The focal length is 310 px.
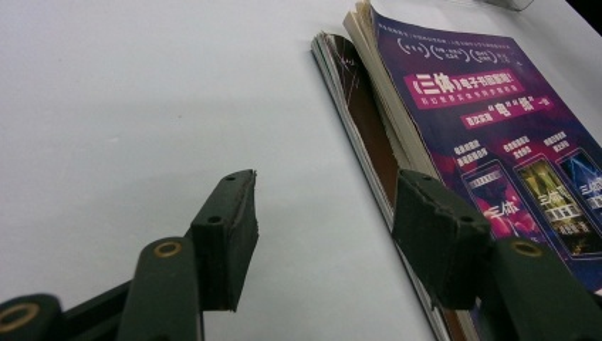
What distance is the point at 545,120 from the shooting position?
229 mm

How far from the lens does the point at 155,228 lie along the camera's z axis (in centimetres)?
12.4

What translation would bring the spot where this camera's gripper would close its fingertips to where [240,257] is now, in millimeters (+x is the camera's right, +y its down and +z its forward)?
(-25, 15, -33)

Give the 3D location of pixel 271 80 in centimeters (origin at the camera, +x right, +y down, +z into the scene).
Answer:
(-1.7, -5.5, 18.6)

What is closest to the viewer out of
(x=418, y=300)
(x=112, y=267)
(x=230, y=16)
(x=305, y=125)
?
(x=112, y=267)

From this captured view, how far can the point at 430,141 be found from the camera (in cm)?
17.1

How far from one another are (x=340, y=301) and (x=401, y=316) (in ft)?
0.101

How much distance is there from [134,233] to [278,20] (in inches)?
6.70

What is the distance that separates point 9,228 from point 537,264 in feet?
0.516

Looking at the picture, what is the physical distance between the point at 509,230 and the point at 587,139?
0.144m

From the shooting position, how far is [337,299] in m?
0.134

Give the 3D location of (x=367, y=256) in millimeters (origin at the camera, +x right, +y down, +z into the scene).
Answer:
(32, 42, 149)

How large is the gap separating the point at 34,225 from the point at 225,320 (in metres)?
0.078

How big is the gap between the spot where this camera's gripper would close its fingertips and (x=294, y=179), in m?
0.045

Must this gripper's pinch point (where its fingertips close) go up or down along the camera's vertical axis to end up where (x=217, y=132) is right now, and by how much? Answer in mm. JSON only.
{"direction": "up", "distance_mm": 27}

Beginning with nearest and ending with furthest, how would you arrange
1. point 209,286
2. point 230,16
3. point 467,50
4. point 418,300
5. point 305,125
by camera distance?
point 209,286 → point 418,300 → point 305,125 → point 230,16 → point 467,50

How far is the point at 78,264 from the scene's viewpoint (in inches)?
4.30

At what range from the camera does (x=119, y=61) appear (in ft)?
0.515

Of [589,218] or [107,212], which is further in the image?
[589,218]

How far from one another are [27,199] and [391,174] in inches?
6.40

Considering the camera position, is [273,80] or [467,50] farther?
[467,50]

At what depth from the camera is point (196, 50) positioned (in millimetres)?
178

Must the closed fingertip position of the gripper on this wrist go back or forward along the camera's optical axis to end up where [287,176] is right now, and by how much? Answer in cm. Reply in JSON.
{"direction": "forward", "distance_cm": 4.3}

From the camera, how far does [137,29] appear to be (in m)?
0.171

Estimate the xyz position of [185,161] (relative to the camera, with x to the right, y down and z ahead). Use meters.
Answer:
(-0.053, -0.004, 0.142)

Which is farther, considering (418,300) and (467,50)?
(467,50)

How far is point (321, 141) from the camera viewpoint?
0.576 feet
